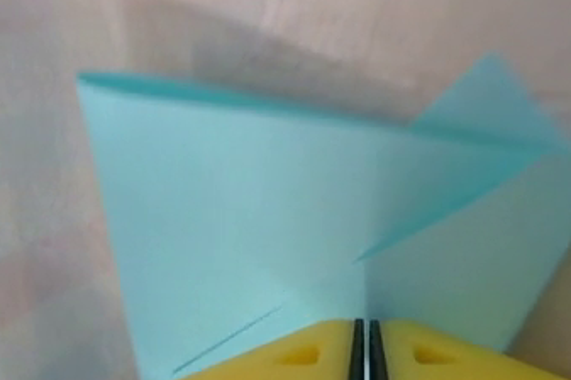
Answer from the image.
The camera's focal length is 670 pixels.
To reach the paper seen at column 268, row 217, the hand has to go left.
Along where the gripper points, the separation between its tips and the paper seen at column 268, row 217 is 0.5 inches.
